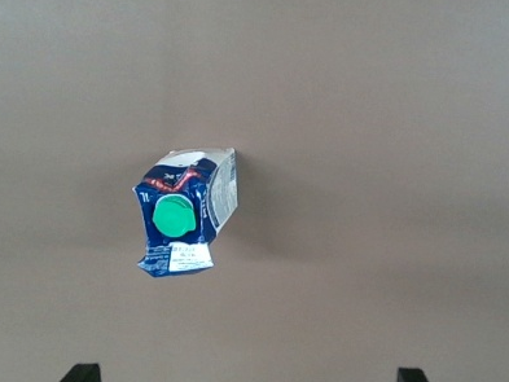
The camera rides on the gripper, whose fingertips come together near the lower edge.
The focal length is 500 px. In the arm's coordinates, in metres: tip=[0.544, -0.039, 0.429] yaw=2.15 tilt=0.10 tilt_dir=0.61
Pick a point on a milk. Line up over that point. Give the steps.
Milk: at (183, 214)
Going straight down, the gripper lands at: (272, 170)
Error right in the picture ≈ -0.067 m
Error up in the picture ≈ -0.003 m
Picture right, in the arm's axes = (cos(yaw), sin(yaw)) = (cos(2.15), sin(2.15)) = (-0.547, 0.837)
Picture up, in the arm's axes = (-sin(yaw), cos(yaw)) = (-0.837, -0.547)
Move = error right * picture right + error up * picture up = -0.067 * (-0.547, 0.837) + (-0.003) * (-0.837, -0.547) = (0.039, -0.054) m
Target = tip + move = (0.544, -0.039) + (0.039, -0.054) = (0.583, -0.093) m
Length of the move = sqrt(0.039^2 + (-0.054)^2) = 0.067 m
Already lined up (within 0.02 m)? 0.067 >= 0.02, so no
